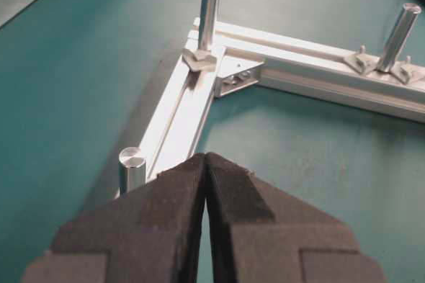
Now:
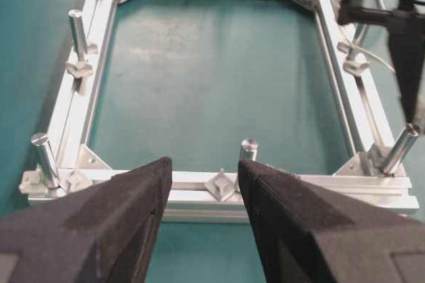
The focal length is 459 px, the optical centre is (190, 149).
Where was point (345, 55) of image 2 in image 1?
out of view
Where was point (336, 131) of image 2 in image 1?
out of view
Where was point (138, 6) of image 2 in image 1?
[249, 105]
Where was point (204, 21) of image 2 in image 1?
[355, 156]
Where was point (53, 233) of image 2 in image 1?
on the gripper
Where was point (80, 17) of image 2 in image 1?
[143, 163]
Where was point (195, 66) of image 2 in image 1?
hidden
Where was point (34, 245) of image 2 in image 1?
on the gripper
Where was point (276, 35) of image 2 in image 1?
out of view
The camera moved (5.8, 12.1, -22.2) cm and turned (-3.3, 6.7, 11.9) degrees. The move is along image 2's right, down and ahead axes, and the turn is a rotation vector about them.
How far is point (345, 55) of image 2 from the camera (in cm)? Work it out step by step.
Same point in image 1: out of view, so can't triangulate
Depth by eye ~ 47.9 cm
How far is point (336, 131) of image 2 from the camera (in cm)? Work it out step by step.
Same point in image 1: out of view, so can't triangulate
Depth by eye ~ 44.4 cm
